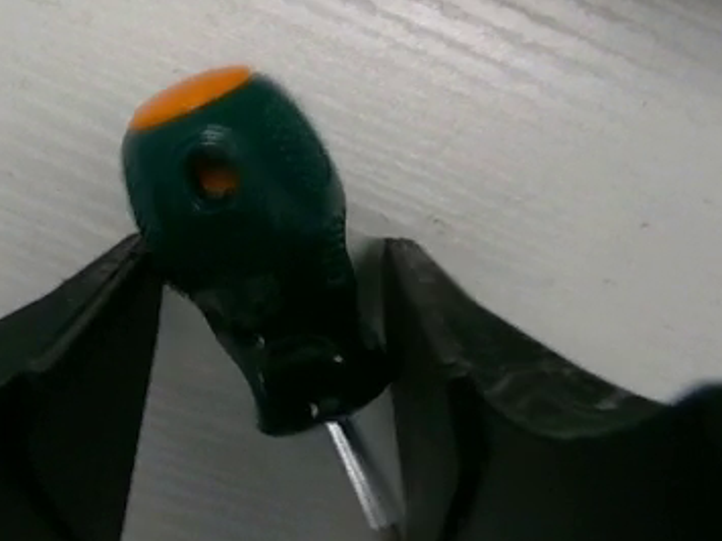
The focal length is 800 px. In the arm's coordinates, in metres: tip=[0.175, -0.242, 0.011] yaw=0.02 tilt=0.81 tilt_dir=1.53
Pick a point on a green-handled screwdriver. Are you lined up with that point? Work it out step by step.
Green-handled screwdriver: pixel (228, 173)
Going straight down, the gripper lands at: (269, 252)
Offset right in the picture ≈ -0.007 m
Offset up in the picture ≈ 0.016 m
Picture right, in the arm's axes = (cos(yaw), sin(yaw)) = (cos(0.02), sin(0.02)) = (1.000, 0.020)
Picture up, in the arm's axes = (-sin(yaw), cos(yaw)) = (-0.020, 1.000)
Move = offset right * picture right + offset up * picture up = -0.007 * (1.000, 0.020) + 0.016 * (-0.020, 1.000) = (-0.007, 0.016) m
New position = tip + move = (0.175, -0.242) + (-0.007, 0.016) = (0.168, -0.226) m
Distance to move = sqrt((-0.007)^2 + 0.016^2) = 0.017 m
Lined up (within 0.02 m)? 0.017 < 0.02, so yes
